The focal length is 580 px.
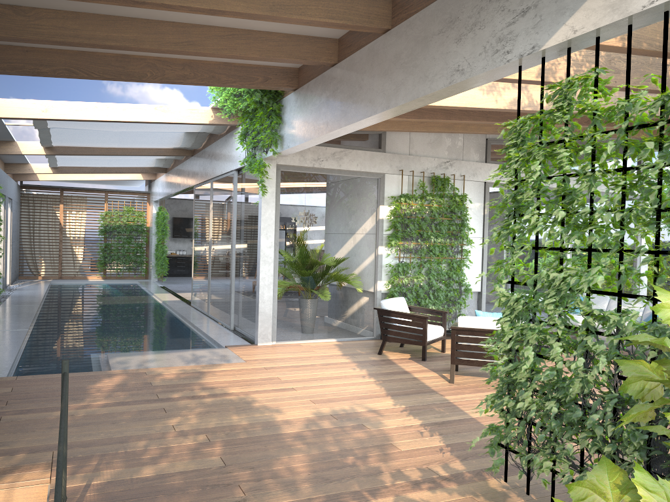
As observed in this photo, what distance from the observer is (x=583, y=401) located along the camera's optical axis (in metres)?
3.18

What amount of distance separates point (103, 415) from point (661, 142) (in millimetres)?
4599

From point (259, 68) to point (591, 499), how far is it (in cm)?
664

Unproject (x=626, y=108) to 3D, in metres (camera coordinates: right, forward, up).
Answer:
(1.48, 2.95, 0.72)

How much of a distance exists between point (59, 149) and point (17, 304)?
3451mm

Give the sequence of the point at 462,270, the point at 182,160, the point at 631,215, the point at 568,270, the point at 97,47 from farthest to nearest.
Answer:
the point at 182,160 → the point at 462,270 → the point at 97,47 → the point at 568,270 → the point at 631,215

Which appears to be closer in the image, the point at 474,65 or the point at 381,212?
the point at 474,65

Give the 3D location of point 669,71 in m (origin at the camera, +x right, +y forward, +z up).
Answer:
(3.83, 6.65, 2.06)

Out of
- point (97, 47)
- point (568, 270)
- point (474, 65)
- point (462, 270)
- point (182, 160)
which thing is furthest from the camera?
point (182, 160)

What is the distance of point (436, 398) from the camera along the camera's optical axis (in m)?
5.84

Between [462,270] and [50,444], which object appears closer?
[50,444]

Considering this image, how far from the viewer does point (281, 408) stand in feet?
17.5

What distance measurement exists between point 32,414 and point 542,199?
4431 mm

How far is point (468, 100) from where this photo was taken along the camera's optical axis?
7121 mm

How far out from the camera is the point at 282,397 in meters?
5.72

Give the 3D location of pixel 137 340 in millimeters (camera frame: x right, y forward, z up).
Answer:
(-3090, 9058, -1394)

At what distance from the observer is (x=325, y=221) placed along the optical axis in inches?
350

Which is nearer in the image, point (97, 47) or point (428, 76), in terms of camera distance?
point (428, 76)

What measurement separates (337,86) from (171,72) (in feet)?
6.42

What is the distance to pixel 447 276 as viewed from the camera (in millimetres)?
9532

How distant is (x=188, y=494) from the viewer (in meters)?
3.50

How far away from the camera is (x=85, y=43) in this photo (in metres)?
5.10

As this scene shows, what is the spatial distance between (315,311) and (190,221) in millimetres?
14931
